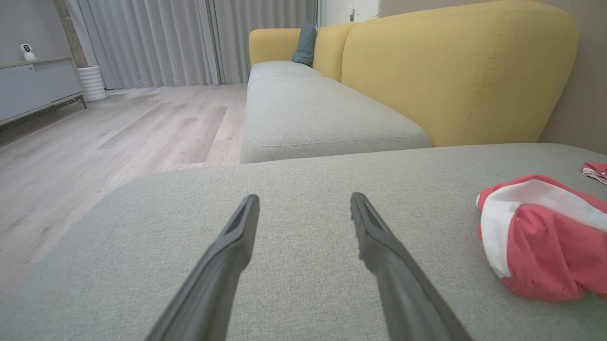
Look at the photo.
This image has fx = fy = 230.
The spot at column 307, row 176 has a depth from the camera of 15 inches.
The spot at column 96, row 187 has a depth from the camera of 41 inches.
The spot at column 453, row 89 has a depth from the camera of 25 inches.
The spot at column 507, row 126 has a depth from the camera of 24 inches.
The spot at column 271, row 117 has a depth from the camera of 29 inches.
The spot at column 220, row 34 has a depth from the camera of 124 inches.
